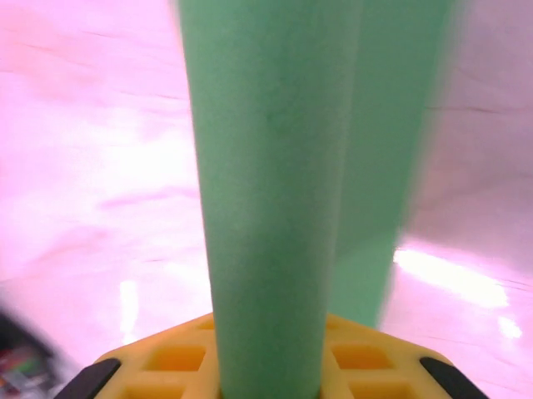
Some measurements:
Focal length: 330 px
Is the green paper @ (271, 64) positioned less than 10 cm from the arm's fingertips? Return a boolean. True
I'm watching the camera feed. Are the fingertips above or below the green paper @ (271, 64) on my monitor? Below
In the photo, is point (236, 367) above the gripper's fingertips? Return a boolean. False
